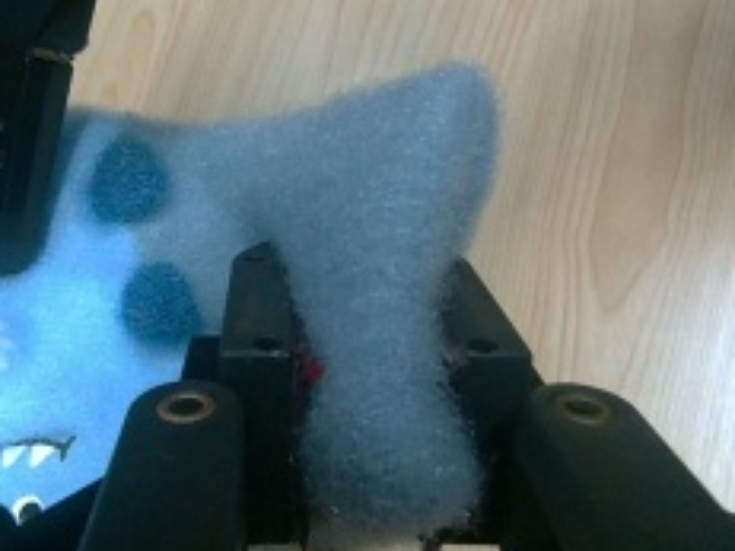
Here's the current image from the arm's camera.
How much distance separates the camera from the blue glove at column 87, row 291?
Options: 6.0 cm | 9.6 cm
9.6 cm
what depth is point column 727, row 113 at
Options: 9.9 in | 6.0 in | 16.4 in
9.9 in
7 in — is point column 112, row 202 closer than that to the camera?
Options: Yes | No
Yes
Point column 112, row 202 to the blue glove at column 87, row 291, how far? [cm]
1.3 cm
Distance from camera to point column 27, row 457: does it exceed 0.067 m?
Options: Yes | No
Yes
